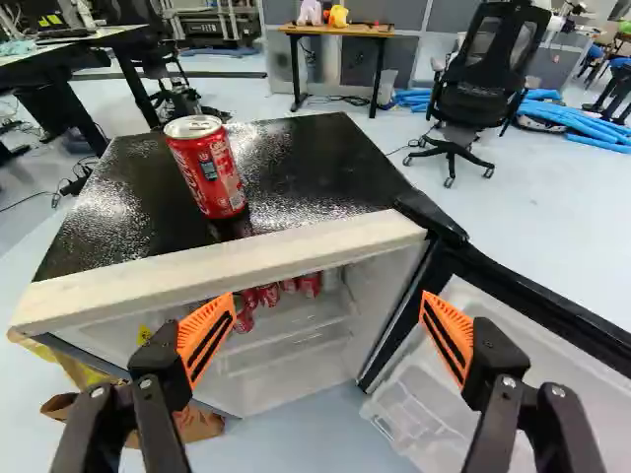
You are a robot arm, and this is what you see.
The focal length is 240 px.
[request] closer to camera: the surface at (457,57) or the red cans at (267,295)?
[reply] The red cans at (267,295).
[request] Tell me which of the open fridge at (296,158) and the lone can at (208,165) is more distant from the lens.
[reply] The open fridge.
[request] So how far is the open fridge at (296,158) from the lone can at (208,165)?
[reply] 183 mm.
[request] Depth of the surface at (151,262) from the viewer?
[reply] 245 mm.
